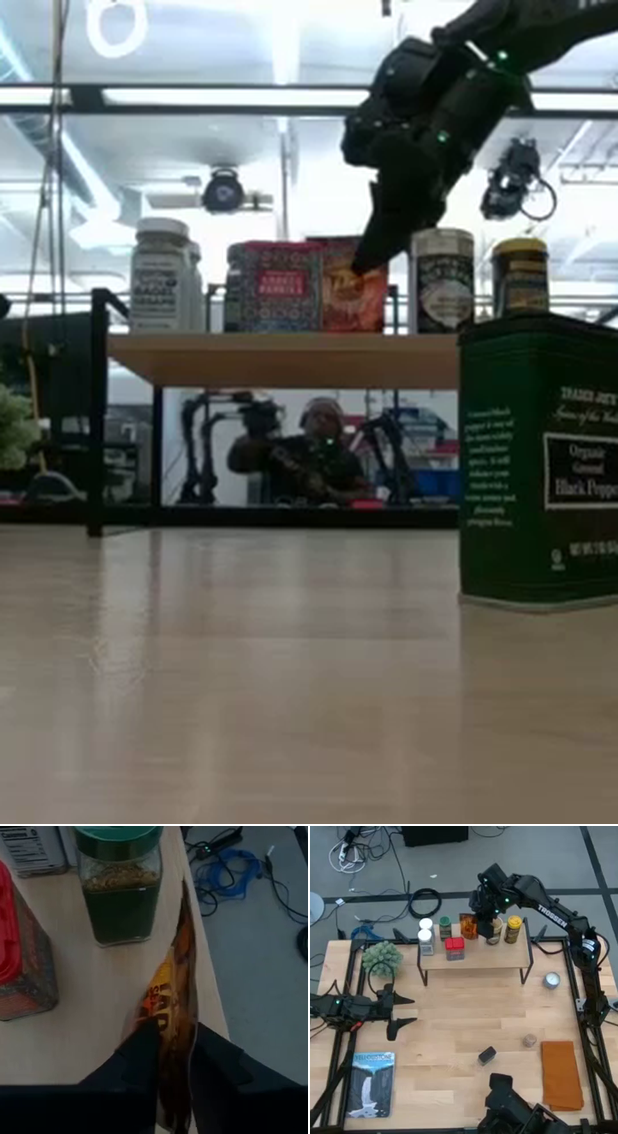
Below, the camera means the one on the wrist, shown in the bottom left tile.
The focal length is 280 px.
Input: Is the green-capped jar near (119, 881) leftward or rightward of the gripper?
a) left b) right
Output: a)
Input: If I want the jaws centered on the green-capped jar near (119, 881) vertically in the wrist view, how far up or down do I go?
a) down by 5.4 cm b) up by 5.4 cm
Output: b)
Input: Along the viewing direction, how far away is the green-capped jar near (119, 881)?
a) 13.4 cm b) 5.5 cm c) 21.0 cm d) 8.5 cm
Output: a)
